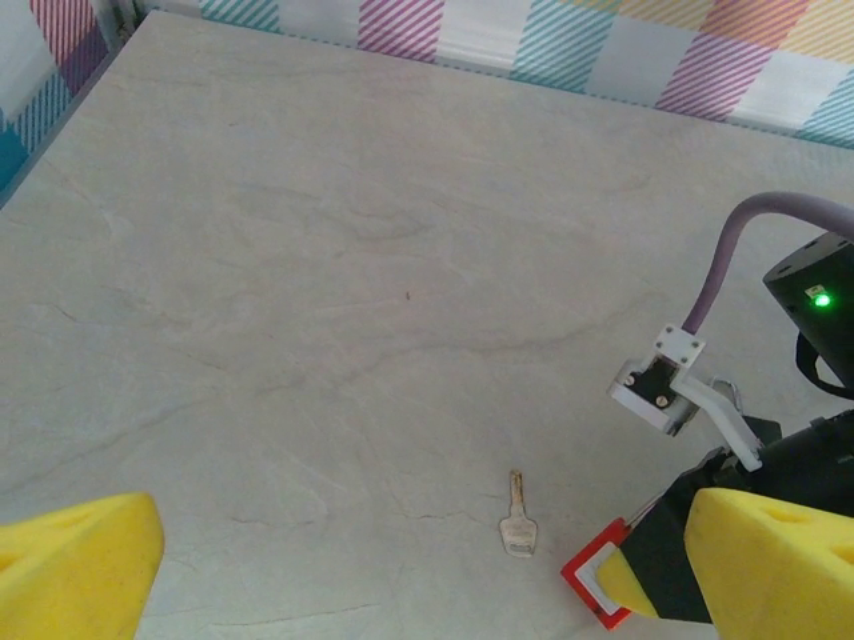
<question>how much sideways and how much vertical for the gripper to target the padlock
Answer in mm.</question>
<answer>right by 97 millimetres; down by 190 millimetres</answer>
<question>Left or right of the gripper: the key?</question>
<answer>right</answer>
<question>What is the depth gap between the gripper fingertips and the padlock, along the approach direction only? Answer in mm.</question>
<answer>~127 millimetres</answer>
